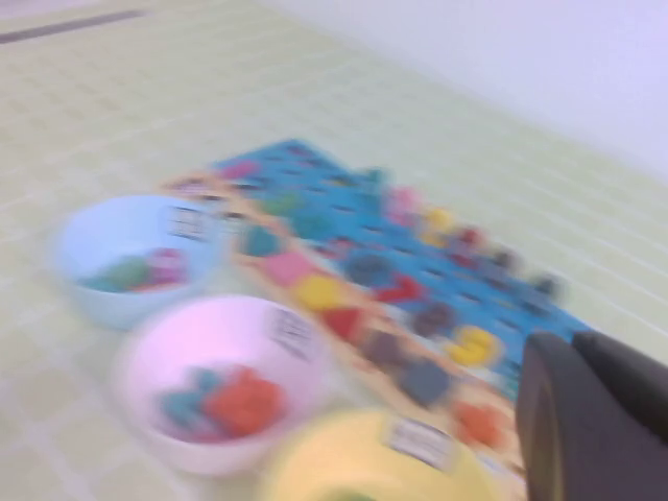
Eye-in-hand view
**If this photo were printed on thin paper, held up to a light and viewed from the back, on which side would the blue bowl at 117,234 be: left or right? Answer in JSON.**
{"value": "right"}

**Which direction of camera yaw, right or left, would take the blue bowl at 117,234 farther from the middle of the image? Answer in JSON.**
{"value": "right"}

